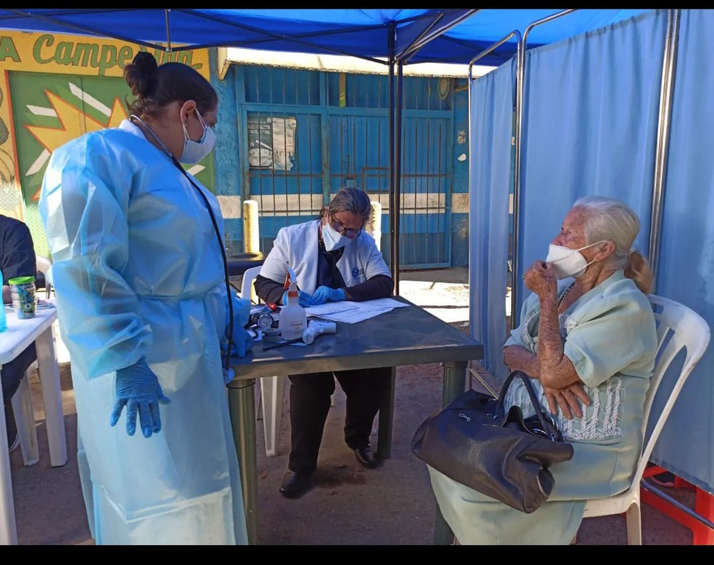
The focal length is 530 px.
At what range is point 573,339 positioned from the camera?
5.36ft

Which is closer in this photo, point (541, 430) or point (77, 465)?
point (541, 430)

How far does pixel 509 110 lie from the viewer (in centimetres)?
312

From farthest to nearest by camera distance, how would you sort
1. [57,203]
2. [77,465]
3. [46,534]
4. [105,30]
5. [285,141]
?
[285,141]
[105,30]
[77,465]
[46,534]
[57,203]

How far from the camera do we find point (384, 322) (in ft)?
7.46

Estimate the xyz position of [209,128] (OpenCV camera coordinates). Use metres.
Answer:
(-0.49, -0.52, 1.78)

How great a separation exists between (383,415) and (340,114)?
5.72m

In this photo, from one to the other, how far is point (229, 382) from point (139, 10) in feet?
9.01

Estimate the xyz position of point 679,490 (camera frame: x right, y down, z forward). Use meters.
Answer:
(1.49, 0.96, 2.46)

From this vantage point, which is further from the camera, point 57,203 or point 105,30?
point 105,30

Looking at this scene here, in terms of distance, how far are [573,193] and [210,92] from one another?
1.74m

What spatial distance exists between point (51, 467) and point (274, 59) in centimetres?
549

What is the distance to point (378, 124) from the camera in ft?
25.7

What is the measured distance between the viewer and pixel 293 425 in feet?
8.43

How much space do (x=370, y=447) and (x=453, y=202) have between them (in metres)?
6.07

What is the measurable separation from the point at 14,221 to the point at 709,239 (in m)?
3.44

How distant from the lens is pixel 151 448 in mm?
1556

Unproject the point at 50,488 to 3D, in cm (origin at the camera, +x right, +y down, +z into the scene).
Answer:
(-148, 100, 257)

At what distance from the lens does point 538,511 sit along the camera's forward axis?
5.19 ft

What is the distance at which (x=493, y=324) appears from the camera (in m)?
3.52

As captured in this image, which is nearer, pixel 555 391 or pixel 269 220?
pixel 555 391

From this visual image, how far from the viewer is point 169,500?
1596mm

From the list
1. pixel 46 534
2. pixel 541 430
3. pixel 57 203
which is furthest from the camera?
pixel 46 534
